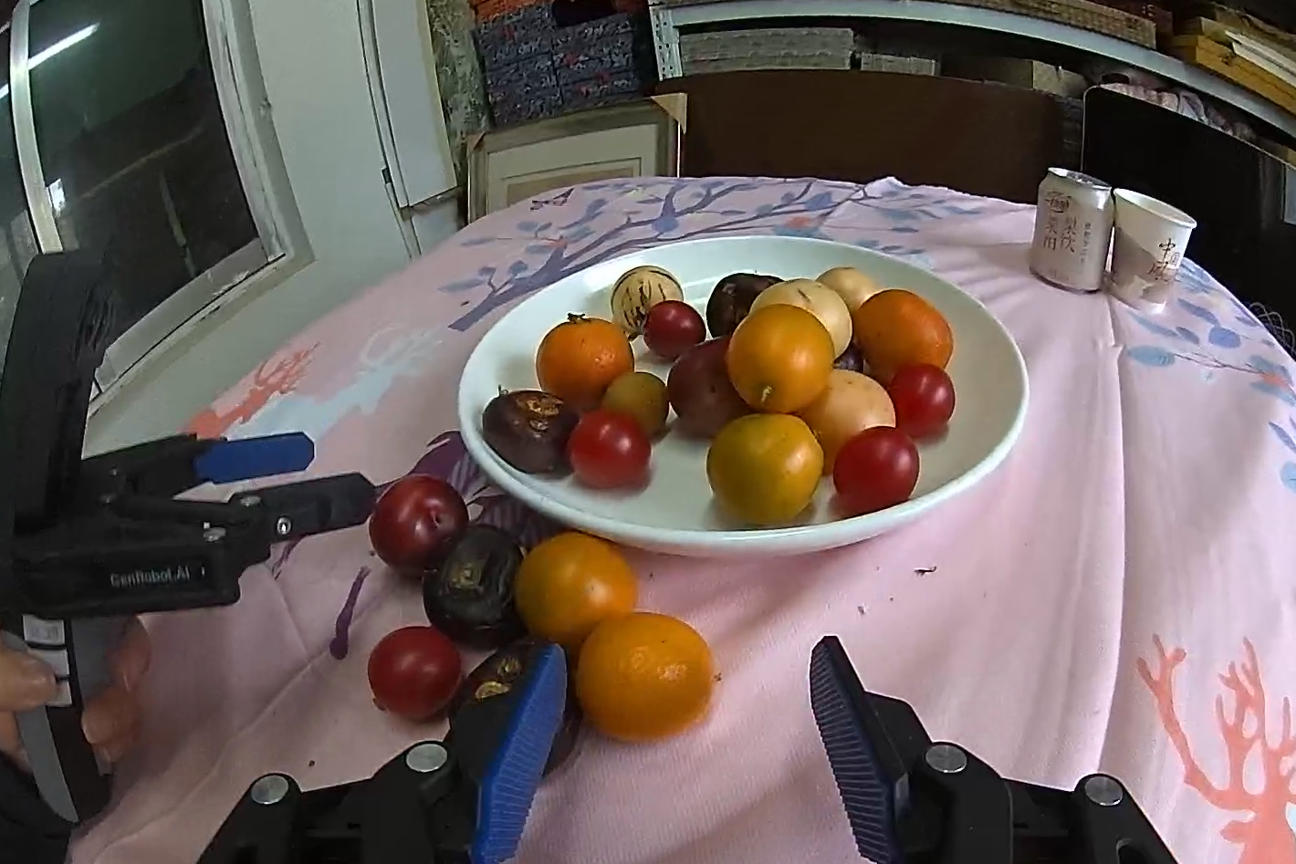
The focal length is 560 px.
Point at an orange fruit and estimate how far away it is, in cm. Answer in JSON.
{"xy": [643, 670], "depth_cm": 13.5}
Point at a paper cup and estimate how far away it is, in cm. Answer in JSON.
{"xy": [1141, 283], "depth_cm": 29.9}
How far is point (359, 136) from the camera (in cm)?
100.5
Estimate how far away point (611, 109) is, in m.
1.086
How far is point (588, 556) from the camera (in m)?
0.160
